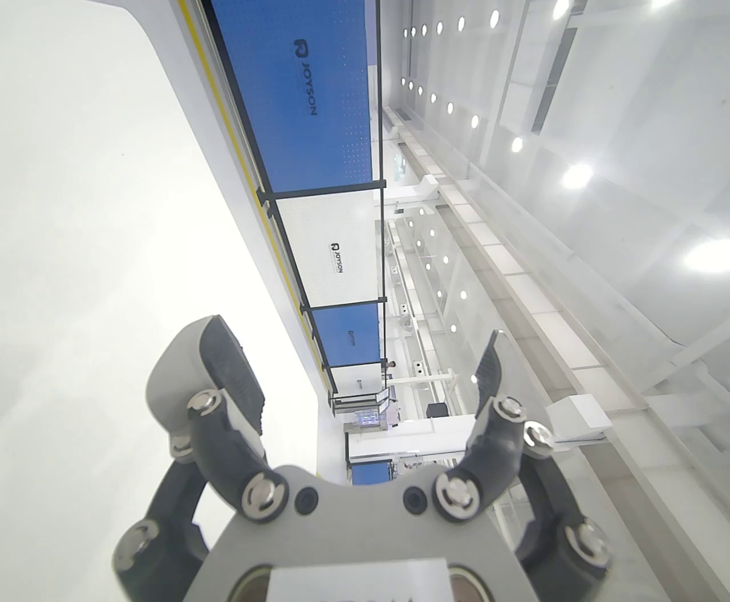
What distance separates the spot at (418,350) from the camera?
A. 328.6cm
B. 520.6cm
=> B
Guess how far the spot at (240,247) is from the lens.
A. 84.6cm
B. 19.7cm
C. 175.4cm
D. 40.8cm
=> D
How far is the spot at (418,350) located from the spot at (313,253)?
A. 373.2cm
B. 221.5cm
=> A
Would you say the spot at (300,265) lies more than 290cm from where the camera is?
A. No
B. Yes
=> A
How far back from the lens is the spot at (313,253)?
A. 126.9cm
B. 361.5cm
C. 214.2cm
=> C
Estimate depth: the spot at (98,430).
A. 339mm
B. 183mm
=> B
